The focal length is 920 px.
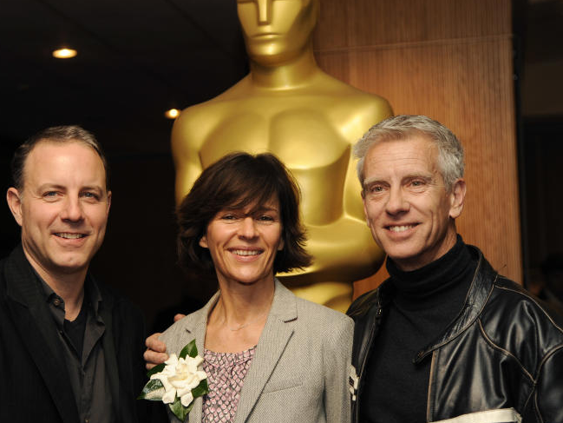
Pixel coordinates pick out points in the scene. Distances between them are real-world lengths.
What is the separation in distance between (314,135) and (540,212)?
792cm

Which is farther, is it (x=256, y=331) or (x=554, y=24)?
(x=554, y=24)

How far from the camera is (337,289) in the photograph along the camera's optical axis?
3395 millimetres

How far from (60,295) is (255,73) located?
1591 mm

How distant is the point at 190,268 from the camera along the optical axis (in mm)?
2768

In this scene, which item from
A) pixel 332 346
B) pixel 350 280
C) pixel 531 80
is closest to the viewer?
pixel 332 346

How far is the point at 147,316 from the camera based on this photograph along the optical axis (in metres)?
12.7

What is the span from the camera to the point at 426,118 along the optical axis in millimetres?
2331

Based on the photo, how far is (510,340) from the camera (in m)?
2.03

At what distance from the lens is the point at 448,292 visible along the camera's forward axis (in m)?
2.21

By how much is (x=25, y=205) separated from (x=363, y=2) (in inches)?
92.7

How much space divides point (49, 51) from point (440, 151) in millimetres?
5737

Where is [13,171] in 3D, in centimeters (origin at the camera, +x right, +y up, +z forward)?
(-74, 11, 250)

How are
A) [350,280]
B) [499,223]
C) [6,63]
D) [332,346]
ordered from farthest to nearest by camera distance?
[6,63] > [499,223] > [350,280] > [332,346]

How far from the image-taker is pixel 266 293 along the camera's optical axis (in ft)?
8.41

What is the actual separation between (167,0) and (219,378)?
169 inches

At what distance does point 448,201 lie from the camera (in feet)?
7.46

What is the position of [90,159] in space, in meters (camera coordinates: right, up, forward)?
(-0.51, 0.14, 2.42)

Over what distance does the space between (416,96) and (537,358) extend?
238 cm

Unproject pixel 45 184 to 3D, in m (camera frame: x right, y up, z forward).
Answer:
(-0.61, 0.07, 2.37)

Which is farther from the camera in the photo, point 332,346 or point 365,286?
point 365,286

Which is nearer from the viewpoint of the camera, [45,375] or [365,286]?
[45,375]

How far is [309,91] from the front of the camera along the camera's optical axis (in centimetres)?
363
